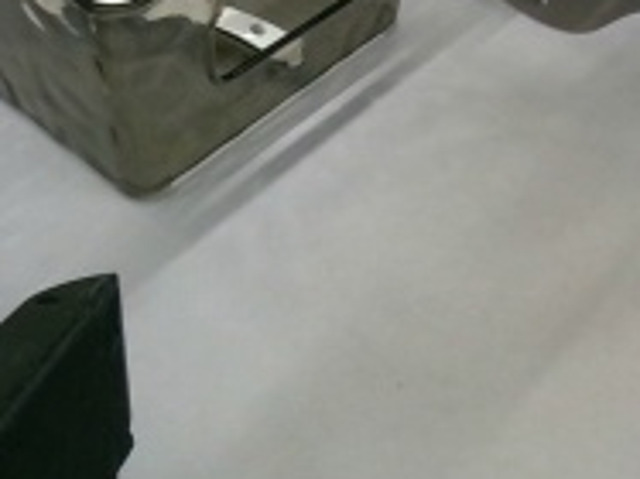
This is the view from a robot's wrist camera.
[request] If I'm looking through this camera, how far away is the surface at (121, 227)? Answer in a sentence.
[reply] The distance between the lens and the surface at (121, 227) is 24.7 centimeters.
[request] Report the depth value at the surface at (525, 350). Answer in a sentence.
[reply] Judging by eye, the surface at (525, 350) is 22.8 centimeters from the camera.
[request] Can you tell me whether the surface at (1, 107) or the surface at (135, 111) is closer to the camera? Answer in a sentence.
[reply] The surface at (1, 107) and the surface at (135, 111) differ in depth, and the closer of them is the surface at (135, 111).
